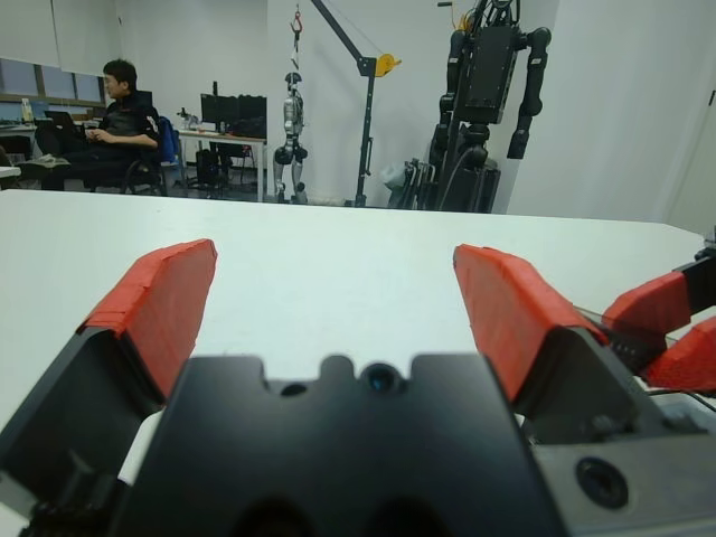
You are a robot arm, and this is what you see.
Looking at this photo, what's the depth of the spot at pixel x=340, y=81 in feet? Leave out the unit. 9.8
The spot at pixel x=573, y=229: less than 5 feet from camera? Yes.
Nearer to camera: the spot at pixel x=690, y=27, or the spot at pixel x=396, y=43? spot at pixel x=690, y=27
What's the camera depth reading for the spot at pixel x=392, y=112 in feet? Leave out the unit. 10.0
